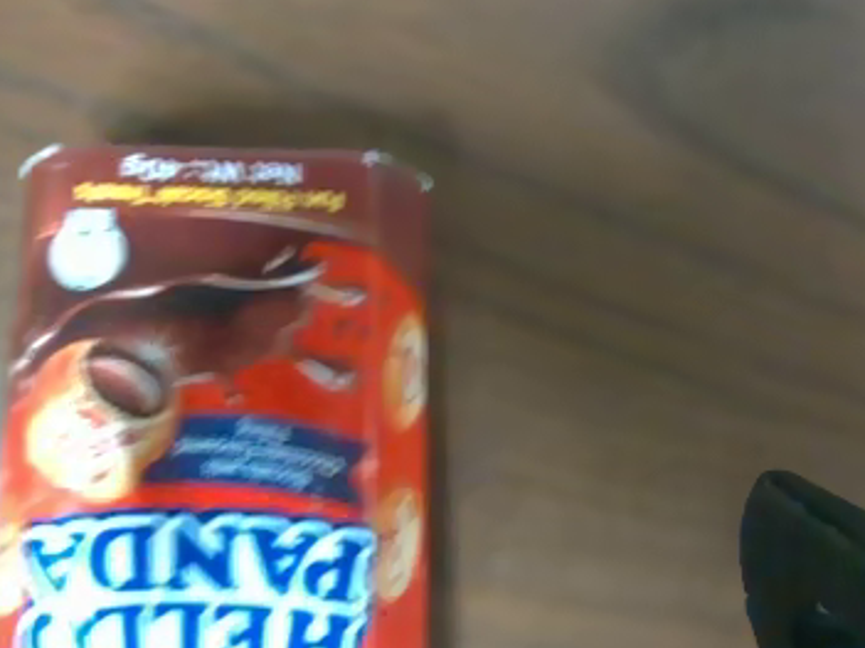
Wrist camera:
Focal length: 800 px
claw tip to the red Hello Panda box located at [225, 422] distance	4 cm
